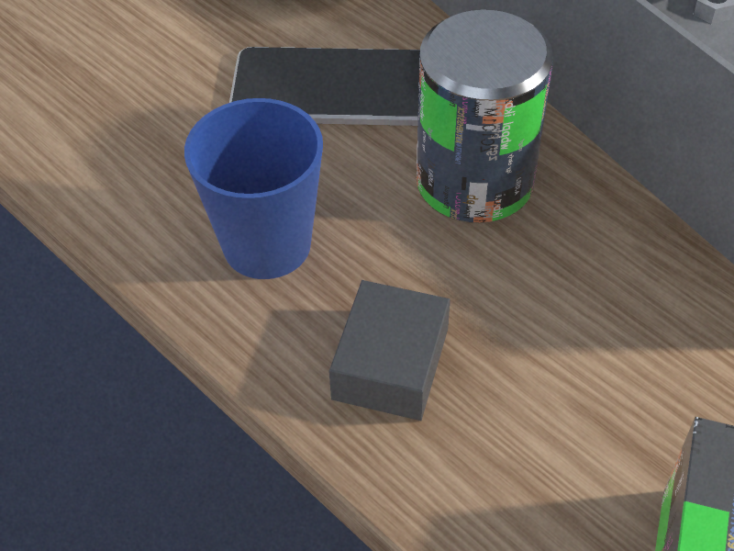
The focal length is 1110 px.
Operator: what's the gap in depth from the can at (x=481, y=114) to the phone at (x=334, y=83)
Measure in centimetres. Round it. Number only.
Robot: 14
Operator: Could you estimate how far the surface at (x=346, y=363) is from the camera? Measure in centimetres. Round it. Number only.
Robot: 58
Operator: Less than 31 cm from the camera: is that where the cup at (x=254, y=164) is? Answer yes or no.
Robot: No.
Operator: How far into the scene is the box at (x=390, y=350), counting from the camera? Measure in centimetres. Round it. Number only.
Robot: 59
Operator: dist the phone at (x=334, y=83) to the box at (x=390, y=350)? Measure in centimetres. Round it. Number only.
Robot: 24
